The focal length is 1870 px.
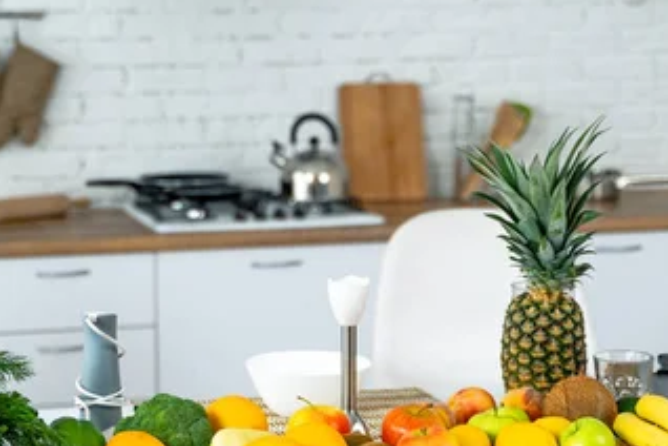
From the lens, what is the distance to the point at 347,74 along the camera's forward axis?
18.4 ft

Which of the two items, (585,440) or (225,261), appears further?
(225,261)

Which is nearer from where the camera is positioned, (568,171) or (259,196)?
(568,171)

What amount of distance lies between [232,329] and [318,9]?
1136mm

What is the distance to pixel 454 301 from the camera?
13.6 ft

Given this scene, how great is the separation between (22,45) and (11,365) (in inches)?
114

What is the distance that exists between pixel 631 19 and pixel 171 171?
151 centimetres

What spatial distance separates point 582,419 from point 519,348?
32 centimetres

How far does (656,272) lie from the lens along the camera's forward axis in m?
5.23

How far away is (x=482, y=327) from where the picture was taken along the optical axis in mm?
4162

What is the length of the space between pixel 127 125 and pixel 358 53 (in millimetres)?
728

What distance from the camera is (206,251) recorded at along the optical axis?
4.91 m

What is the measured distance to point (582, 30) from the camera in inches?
228

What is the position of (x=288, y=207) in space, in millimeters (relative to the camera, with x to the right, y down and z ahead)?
(-124, -43, 5135)

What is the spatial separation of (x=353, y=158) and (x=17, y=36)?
41.5 inches

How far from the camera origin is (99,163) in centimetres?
547

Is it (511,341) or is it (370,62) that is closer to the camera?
(511,341)

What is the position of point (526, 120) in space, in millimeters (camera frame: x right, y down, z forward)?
(581, -308, 5658)

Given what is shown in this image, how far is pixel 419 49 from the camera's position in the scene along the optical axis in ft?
18.6

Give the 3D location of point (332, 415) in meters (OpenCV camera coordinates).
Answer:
(0.00, 0.29, 2.79)

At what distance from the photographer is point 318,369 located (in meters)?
3.19
